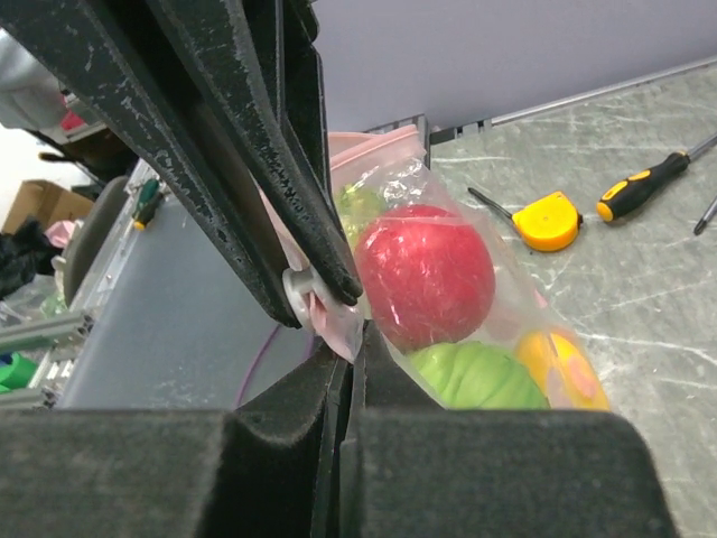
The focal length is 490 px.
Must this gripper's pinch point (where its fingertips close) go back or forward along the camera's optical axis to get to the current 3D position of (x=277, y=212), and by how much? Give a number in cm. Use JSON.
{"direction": "back", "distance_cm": 5.0}

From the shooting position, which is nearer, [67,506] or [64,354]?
[67,506]

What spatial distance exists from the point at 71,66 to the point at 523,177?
20.75 inches

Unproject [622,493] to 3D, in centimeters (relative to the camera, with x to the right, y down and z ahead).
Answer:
(1.7, 1.4, 3.0)

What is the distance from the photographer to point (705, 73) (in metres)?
0.533

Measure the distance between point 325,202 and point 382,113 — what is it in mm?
629

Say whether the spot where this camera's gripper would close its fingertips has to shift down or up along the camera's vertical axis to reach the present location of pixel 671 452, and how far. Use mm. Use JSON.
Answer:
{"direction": "down", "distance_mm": 112}

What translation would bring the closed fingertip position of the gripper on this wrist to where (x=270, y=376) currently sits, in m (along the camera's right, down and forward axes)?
(-0.094, 0.097, 0.378)

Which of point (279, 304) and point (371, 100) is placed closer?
point (279, 304)

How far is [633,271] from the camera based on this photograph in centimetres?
42.8

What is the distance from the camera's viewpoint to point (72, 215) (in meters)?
2.440

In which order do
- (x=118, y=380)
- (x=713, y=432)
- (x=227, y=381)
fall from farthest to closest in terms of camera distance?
(x=118, y=380), (x=227, y=381), (x=713, y=432)

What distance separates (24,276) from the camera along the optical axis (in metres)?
2.196

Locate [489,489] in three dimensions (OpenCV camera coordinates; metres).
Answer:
(0.008, 0.014, 0.030)

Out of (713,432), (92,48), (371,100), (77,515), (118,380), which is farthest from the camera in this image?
(371,100)

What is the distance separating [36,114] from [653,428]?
4.942 ft

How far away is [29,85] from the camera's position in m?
1.204

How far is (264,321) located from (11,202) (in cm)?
253.1

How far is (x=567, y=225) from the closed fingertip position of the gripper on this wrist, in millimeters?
377

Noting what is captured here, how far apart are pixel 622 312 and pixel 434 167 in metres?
0.303

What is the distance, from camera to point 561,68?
61.8cm

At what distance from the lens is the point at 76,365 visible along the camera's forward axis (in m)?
0.683

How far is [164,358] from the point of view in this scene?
0.616 metres

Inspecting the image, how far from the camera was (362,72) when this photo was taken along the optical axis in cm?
65.8

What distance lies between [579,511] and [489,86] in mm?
694

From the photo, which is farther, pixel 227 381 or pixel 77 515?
pixel 227 381

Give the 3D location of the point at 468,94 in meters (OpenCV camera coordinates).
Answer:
(0.153, -0.241, 0.664)
